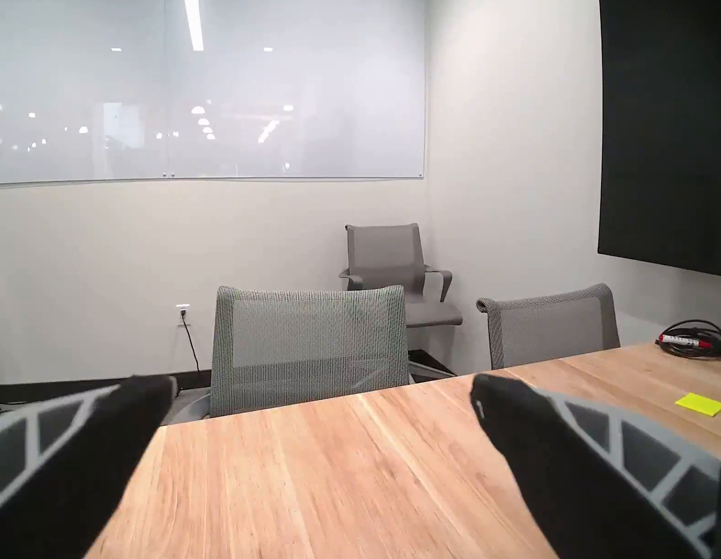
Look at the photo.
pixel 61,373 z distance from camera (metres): 2.20
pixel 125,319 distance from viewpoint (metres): 2.26
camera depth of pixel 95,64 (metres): 2.00
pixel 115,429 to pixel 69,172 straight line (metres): 2.49
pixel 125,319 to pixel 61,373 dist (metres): 0.47
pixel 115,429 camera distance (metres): 0.08
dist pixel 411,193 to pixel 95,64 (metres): 1.85
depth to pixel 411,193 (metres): 2.65
